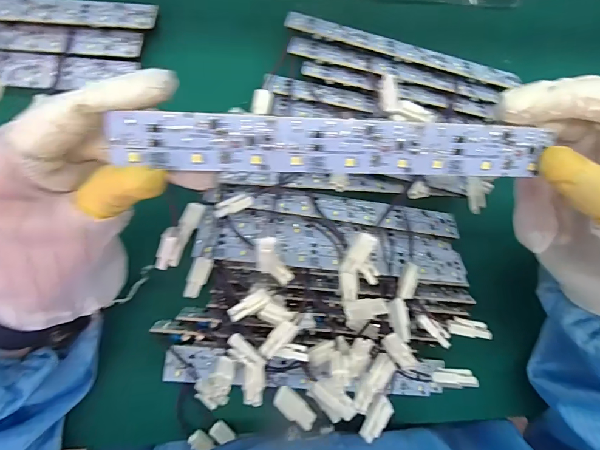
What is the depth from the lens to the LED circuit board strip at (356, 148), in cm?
16.3
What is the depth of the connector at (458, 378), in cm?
23.7
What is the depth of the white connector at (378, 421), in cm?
22.6
